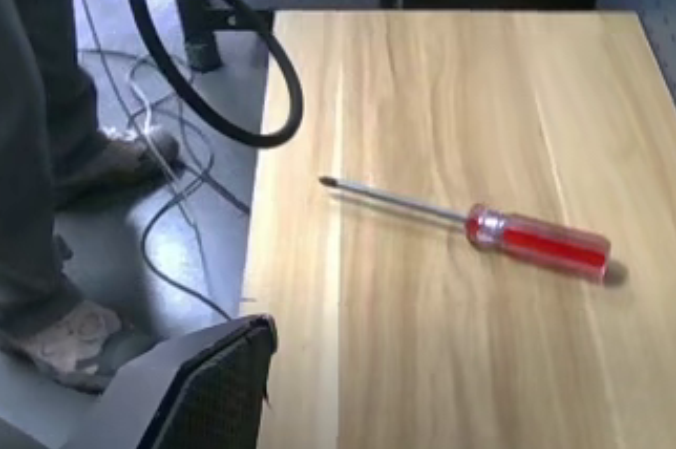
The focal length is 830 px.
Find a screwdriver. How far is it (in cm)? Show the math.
Location: (538, 242)
Opposite edges: (320, 179), (610, 262)
Size in pixels = sqrt((610 - 320)^2 + (262 - 179)^2) = 302 px
True size ≈ 18.4 cm
Depth = focal length * true size / size in pixels = 830 * 18.4 / 302 = 50.6 cm
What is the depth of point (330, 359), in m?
0.43
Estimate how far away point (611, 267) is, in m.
0.48
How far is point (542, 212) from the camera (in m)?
0.51
